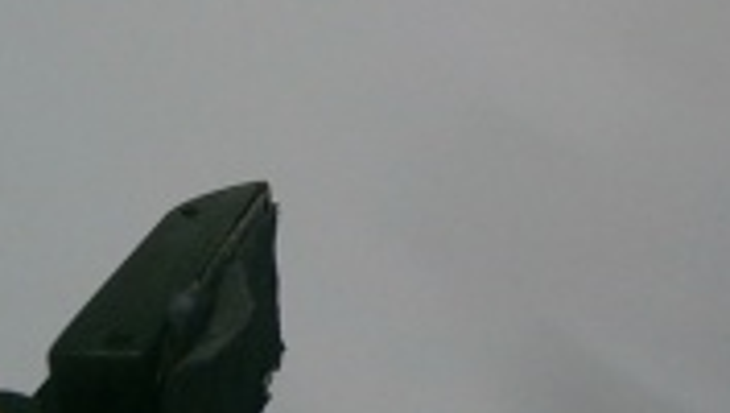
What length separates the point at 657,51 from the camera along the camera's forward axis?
0.193 meters

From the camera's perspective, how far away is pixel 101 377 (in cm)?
7.0

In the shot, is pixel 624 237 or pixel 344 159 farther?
pixel 344 159

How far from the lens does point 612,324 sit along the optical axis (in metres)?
0.173

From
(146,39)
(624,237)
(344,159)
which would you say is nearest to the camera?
(624,237)

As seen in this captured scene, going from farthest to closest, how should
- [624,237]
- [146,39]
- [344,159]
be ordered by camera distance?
[146,39], [344,159], [624,237]

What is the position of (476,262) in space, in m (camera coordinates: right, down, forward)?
(0.024, 0.012, 0.189)

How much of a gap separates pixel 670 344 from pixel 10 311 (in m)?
0.158

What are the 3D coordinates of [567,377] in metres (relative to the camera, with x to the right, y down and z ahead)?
(0.040, 0.033, 0.172)

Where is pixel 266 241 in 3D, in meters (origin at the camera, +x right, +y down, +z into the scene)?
(-0.010, 0.004, 0.097)

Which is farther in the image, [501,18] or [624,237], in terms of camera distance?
[501,18]

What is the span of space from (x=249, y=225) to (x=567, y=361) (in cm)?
9.9

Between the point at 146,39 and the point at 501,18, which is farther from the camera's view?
the point at 146,39

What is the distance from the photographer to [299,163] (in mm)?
216

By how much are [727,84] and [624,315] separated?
0.182 ft

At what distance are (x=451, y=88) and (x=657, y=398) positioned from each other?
0.280 feet

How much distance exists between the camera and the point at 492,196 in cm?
19.4

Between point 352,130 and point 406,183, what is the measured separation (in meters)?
0.021

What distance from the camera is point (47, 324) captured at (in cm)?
22.5

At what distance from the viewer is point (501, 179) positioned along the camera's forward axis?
0.195 m

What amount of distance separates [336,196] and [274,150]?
22 millimetres

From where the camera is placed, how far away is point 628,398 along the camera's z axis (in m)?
0.166

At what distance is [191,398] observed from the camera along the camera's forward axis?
7.4 centimetres
